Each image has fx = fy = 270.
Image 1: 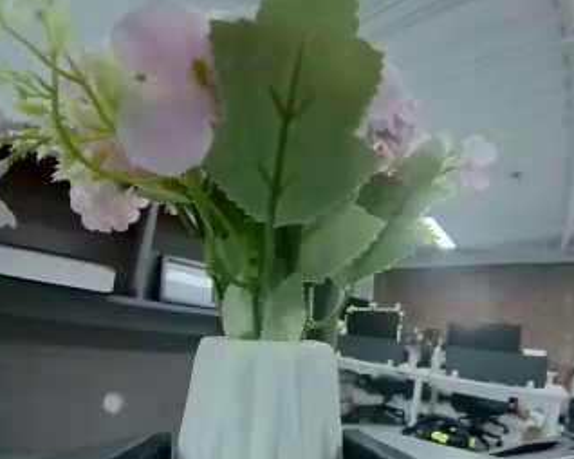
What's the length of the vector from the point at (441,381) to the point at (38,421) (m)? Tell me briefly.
Just about 2.582 m.
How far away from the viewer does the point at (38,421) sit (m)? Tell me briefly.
Close to 0.304 m.
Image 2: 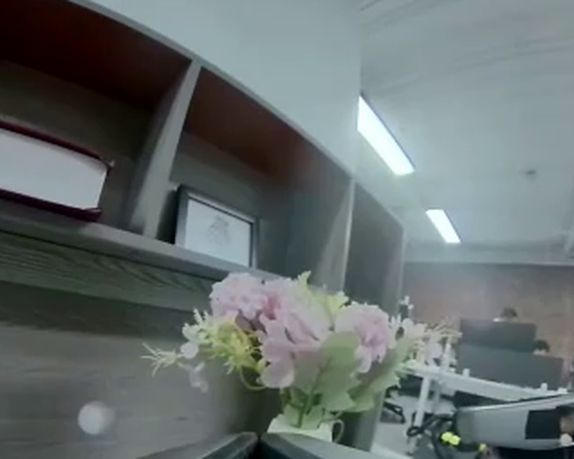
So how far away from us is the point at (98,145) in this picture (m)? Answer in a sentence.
It's roughly 0.308 m from the lens.
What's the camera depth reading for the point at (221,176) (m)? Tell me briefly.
Estimated at 0.446 m.
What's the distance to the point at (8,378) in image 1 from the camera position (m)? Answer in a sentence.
It's about 0.294 m away.
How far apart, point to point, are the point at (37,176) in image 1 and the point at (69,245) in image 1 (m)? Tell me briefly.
About 0.148 m, straight-line.
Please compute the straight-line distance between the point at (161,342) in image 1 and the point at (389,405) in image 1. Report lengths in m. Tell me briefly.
3.526 m or so.
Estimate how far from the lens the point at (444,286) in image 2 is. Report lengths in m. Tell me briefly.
Estimated at 3.742 m.
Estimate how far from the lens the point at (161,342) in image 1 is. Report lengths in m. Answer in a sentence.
I'd estimate 0.531 m.
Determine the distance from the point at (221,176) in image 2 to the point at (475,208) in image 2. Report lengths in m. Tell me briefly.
~3.630 m
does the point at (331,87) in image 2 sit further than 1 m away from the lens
No
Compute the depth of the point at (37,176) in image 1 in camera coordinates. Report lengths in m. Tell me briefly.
Close to 0.400 m.
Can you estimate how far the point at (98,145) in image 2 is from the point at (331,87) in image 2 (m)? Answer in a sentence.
That's roughly 0.627 m.
